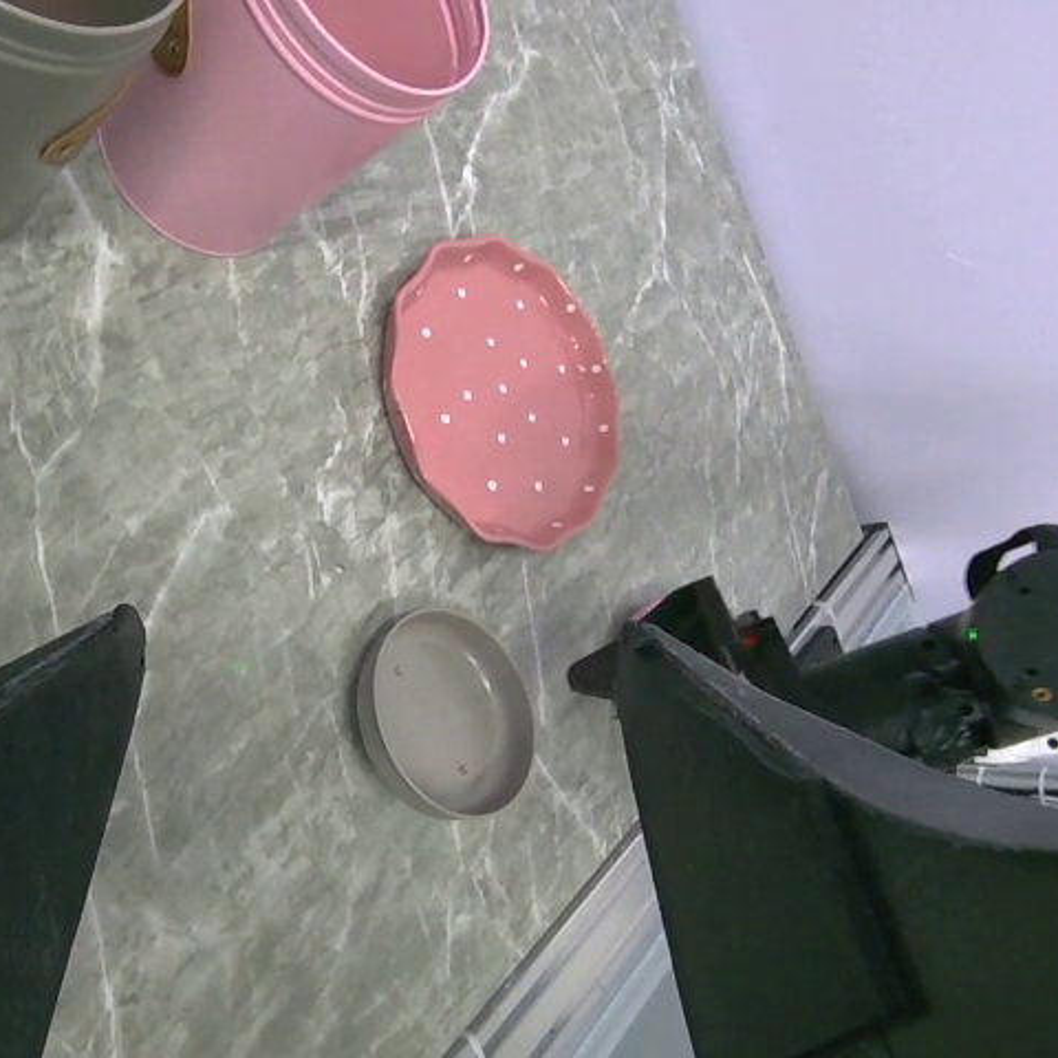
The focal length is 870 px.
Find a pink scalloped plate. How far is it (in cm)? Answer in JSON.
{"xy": [499, 386], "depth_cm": 53.9}
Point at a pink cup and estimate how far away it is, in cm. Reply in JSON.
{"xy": [294, 89], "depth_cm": 31.7}
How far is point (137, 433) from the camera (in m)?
0.40
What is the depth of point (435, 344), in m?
0.51
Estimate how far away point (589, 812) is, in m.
0.55
